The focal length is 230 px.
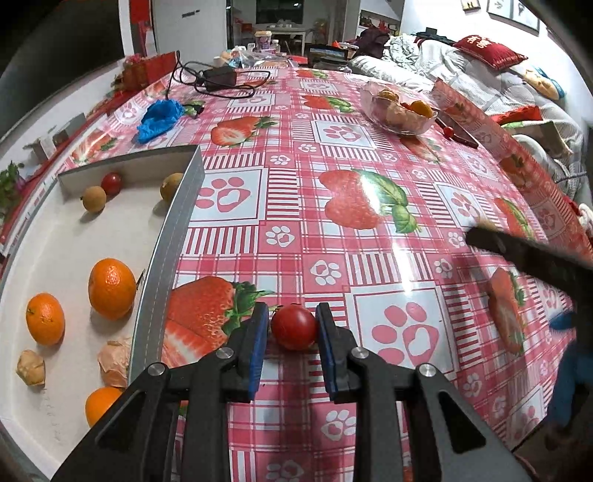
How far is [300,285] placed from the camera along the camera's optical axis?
0.139 metres

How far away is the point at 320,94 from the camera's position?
0.347 metres

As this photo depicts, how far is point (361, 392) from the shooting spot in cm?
6.1

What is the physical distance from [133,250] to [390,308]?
18.7 cm

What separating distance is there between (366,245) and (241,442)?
0.493 ft

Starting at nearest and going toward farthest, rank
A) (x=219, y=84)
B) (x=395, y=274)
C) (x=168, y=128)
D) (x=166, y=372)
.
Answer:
(x=166, y=372) → (x=395, y=274) → (x=168, y=128) → (x=219, y=84)

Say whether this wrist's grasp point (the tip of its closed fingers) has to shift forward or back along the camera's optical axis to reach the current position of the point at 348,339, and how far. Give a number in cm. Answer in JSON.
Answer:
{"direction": "back", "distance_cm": 4.3}

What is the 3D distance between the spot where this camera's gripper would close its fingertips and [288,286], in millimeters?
16

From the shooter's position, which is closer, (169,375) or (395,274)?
(169,375)

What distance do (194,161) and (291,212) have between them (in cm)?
8.8

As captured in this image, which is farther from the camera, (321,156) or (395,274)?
(321,156)

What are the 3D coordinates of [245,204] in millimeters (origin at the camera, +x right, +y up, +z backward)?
(-36, 38, -175)

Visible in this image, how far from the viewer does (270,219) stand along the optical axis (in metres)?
0.167

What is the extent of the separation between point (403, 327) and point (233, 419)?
0.370ft

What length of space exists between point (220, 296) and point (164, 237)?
4.9 centimetres

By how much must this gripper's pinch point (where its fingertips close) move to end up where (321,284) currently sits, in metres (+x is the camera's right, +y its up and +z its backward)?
(0.020, 0.015, -0.010)

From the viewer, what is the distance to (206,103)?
12.33 inches

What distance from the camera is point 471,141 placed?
30.7 cm

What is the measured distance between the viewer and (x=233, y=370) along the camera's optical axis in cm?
7.3

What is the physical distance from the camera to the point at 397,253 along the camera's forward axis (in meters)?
0.156

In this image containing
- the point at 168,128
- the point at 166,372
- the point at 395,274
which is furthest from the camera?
the point at 168,128

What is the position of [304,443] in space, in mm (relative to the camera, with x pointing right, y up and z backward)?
(7, -98, -87)

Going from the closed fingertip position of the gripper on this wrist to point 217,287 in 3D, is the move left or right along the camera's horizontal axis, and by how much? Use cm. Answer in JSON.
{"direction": "left", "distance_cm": 4.5}

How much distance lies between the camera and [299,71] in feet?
1.521

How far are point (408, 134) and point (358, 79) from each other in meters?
0.356

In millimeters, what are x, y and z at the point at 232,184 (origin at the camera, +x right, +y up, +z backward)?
(-51, 60, -189)

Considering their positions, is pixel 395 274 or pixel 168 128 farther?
pixel 168 128
